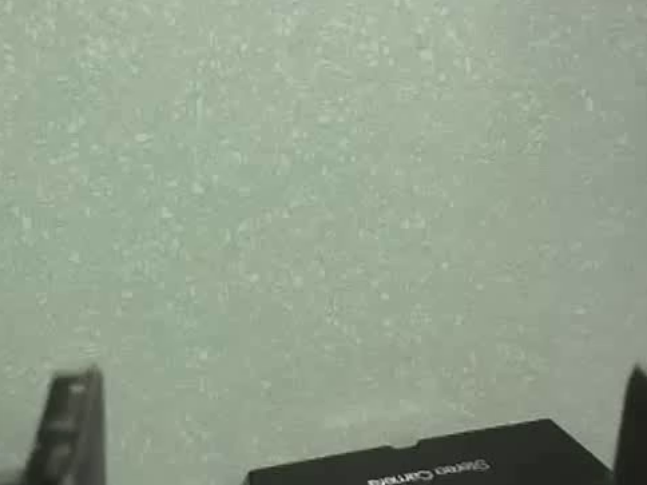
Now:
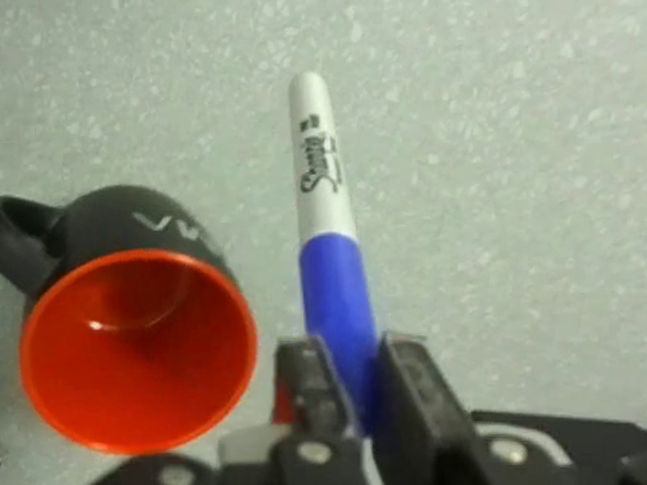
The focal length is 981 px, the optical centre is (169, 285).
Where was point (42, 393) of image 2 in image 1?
out of view
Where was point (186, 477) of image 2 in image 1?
on the gripper
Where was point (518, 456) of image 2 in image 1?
on the gripper
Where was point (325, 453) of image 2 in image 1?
on the gripper
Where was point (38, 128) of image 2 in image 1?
out of view
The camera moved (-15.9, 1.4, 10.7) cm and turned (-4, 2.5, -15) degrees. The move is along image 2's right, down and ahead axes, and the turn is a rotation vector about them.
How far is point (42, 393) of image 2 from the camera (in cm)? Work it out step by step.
In image 1: out of view, so can't triangulate
Estimated depth ≈ 37.3 cm
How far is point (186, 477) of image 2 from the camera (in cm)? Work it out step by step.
In image 1: it moves with the camera, so can't triangulate
Estimated depth ≈ 12.0 cm
